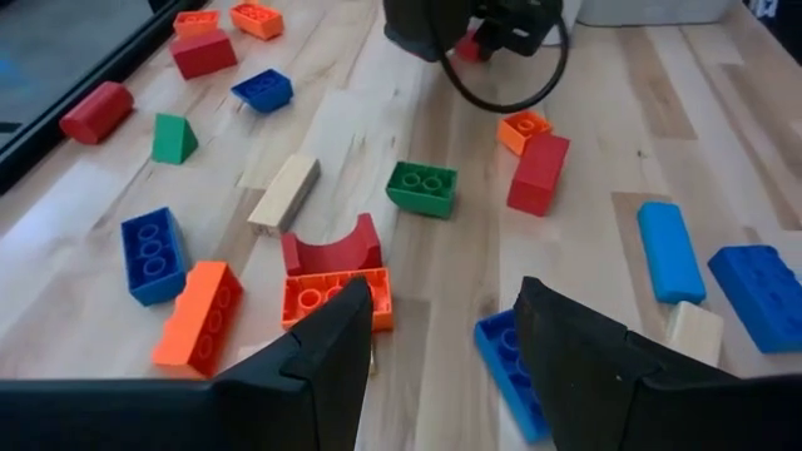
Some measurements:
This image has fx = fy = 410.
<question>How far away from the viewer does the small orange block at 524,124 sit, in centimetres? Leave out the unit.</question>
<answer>34.4</answer>
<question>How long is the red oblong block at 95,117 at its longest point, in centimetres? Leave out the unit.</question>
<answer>6.5</answer>
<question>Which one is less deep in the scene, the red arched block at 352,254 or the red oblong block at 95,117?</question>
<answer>red arched block</answer>
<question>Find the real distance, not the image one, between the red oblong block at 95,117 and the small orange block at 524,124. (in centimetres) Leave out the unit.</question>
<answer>38.0</answer>
